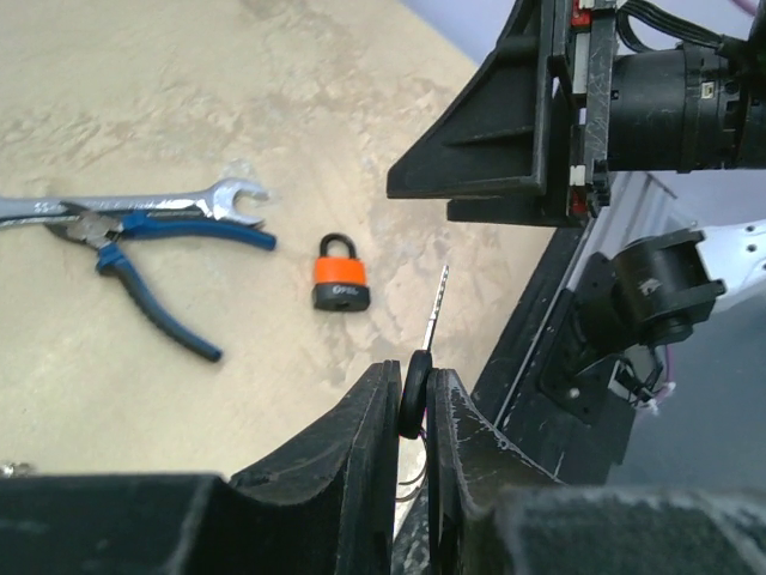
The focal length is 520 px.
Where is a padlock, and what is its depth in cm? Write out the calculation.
Pixel: (340, 294)
Endpoints: (315, 272), (364, 272)
Size in pixels = 364 - 315 = 49 px
Actual size ≈ 4.0 cm
Distance from the camera = focal length · actual size / size in pixels = 520 · 4.0 / 49 = 42.4 cm
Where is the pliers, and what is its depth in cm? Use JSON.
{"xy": [97, 228], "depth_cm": 35.9}
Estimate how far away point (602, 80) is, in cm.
22.7
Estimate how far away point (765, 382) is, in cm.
63.8
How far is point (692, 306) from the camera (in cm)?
40.6
